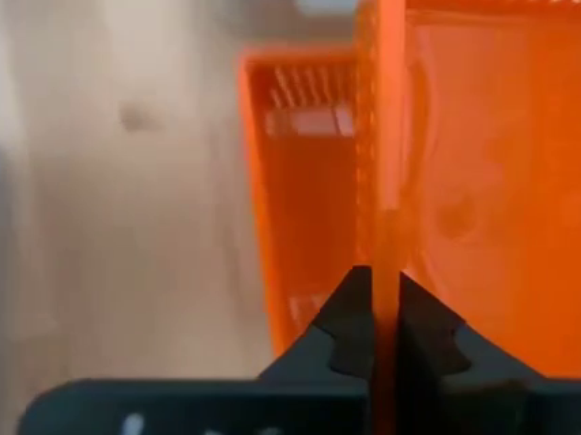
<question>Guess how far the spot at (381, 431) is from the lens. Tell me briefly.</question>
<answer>Seen from the camera, the spot at (381, 431) lies at a depth of 77 millimetres.</answer>
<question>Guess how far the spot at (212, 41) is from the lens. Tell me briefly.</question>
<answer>Seen from the camera, the spot at (212, 41) lies at a depth of 244 millimetres.</answer>
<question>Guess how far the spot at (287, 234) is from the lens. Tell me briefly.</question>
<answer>Seen from the camera, the spot at (287, 234) lies at a depth of 242 millimetres.</answer>
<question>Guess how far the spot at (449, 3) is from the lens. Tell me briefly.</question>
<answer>Seen from the camera, the spot at (449, 3) lies at a depth of 149 millimetres.</answer>
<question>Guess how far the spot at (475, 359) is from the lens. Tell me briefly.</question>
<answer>Seen from the camera, the spot at (475, 359) lies at a depth of 58 millimetres.</answer>
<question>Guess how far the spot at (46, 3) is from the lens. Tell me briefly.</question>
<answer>Seen from the camera, the spot at (46, 3) lies at a depth of 230 millimetres.</answer>
